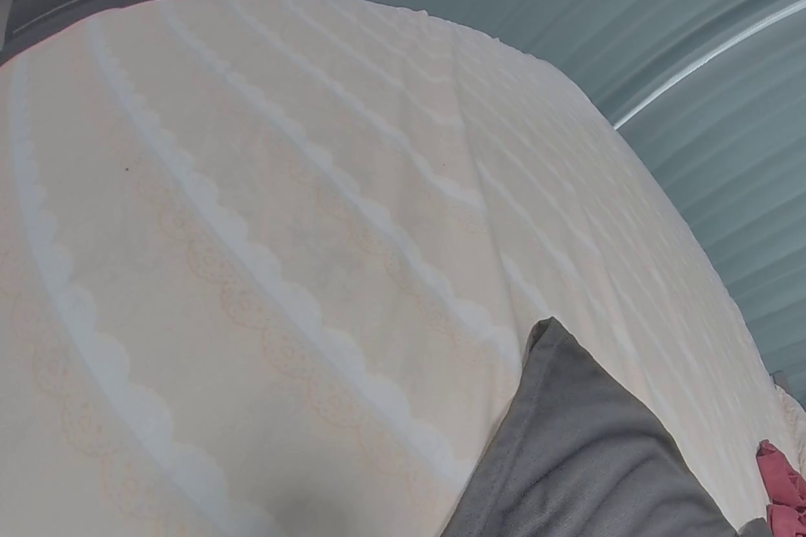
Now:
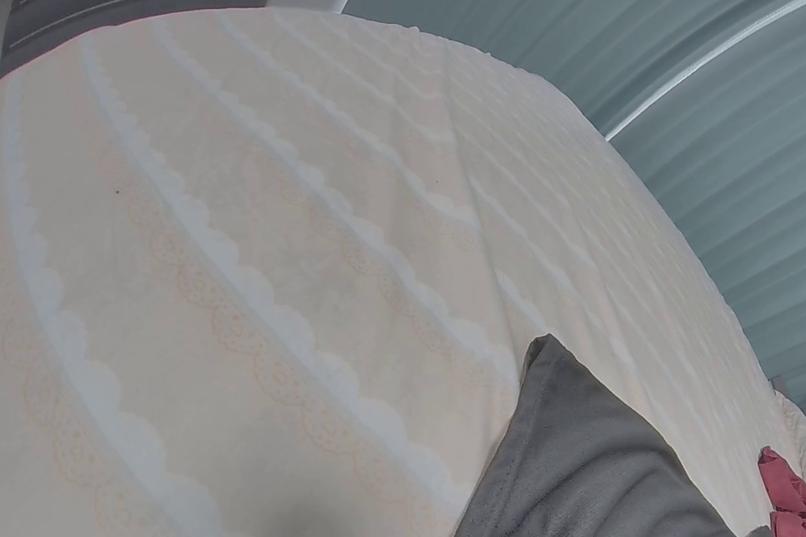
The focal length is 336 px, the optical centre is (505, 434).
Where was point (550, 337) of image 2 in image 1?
[553, 320]
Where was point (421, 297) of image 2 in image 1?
[426, 277]
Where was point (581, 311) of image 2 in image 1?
[584, 296]
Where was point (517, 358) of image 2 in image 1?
[520, 340]
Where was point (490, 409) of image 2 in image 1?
[493, 388]
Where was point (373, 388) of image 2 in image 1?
[378, 364]
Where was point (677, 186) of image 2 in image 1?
[683, 177]
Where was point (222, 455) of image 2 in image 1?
[230, 425]
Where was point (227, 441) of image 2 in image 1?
[235, 412]
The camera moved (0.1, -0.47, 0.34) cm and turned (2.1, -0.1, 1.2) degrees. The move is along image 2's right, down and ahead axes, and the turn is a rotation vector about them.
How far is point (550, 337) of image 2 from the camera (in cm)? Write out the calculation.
Same point in image 1: (553, 320)
Lens distortion: small
With the camera's turn undone = (553, 320) rotated by (-2.1, 0.1, -1.2) degrees = (551, 333)
Shift in y = 333 − 337 = -4 px, too small to triangulate
Depth ≈ 21.9 cm
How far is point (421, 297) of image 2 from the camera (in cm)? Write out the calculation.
Same point in image 1: (426, 277)
Lens distortion: too large to triangulate
Depth ≈ 18.1 cm
